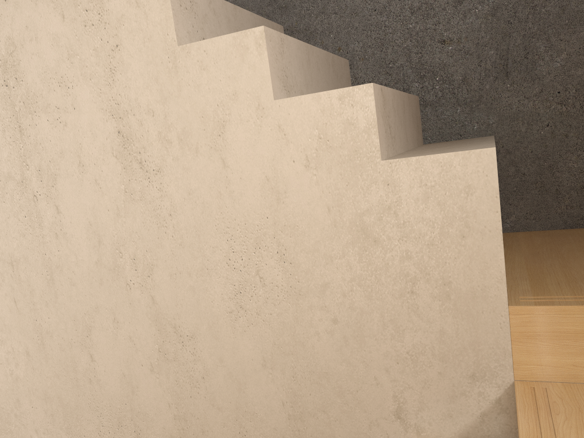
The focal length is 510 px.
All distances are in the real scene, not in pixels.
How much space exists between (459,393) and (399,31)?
130cm

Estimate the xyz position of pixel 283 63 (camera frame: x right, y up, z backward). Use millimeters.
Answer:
(-22, 412, -1337)

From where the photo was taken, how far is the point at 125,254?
4.99ft

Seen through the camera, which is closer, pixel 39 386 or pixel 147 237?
pixel 147 237

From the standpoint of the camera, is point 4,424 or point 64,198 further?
point 4,424

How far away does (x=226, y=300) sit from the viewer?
142 centimetres

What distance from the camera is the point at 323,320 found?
4.33ft

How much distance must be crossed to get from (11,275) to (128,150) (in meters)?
0.68

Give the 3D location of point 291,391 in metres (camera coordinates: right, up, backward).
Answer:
(0.00, -0.48, -1.40)

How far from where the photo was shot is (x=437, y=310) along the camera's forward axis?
3.96ft

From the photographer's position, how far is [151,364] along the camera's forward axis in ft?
5.12

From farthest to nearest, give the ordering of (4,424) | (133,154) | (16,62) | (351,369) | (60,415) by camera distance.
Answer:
1. (4,424)
2. (60,415)
3. (16,62)
4. (133,154)
5. (351,369)

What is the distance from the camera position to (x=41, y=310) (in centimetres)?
169

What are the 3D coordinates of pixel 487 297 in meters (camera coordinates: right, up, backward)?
(0.45, -0.18, -1.16)

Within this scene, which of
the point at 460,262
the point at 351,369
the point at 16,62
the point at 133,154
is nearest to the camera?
the point at 460,262

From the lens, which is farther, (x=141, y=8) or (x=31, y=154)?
(x=31, y=154)

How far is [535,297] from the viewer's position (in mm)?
1173

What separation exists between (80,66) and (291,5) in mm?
915

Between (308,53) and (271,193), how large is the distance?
0.49m

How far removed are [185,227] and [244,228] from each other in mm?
186

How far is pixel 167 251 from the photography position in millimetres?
1461

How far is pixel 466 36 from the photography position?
180cm

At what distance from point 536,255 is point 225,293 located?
3.05 feet
